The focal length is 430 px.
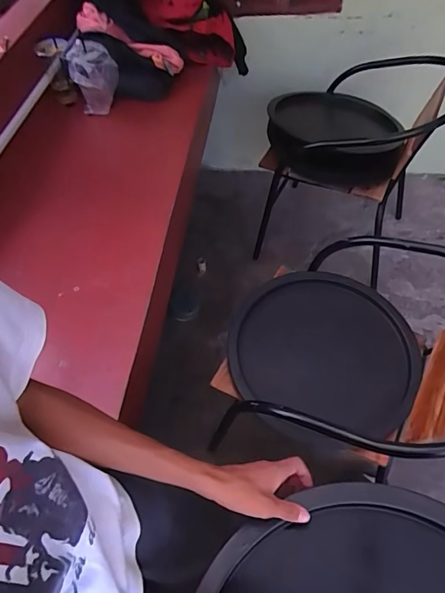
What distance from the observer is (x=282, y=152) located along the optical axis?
1.40 metres

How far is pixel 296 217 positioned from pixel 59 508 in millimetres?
1786

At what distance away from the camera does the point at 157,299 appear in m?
1.54

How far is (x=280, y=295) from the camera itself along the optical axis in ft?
3.56

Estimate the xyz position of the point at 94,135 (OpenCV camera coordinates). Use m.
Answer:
(-0.366, -0.461, 1.222)

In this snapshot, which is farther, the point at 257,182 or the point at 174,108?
the point at 257,182

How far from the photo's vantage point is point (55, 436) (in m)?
0.49

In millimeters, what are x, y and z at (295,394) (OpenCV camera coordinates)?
(162, 217, 944)

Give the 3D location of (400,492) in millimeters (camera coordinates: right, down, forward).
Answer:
(231, 253, 551)

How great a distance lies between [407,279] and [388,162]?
0.57 metres

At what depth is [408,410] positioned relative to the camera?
0.92 meters

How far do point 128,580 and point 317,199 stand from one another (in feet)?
5.76

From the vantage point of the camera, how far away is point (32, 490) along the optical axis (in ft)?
1.34

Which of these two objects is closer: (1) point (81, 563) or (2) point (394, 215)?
(1) point (81, 563)

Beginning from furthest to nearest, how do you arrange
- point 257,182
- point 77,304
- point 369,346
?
point 257,182 > point 369,346 > point 77,304

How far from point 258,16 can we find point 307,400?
1.38m

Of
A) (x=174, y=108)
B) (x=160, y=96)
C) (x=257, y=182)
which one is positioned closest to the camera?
(x=174, y=108)

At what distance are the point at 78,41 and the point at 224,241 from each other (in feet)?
3.18

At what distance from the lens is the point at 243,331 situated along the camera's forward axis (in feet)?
3.34

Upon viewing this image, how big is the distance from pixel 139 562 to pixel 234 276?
4.493ft

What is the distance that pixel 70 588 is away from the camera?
41.0 cm

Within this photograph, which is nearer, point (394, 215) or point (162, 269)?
point (162, 269)

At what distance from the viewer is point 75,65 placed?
109.4 centimetres
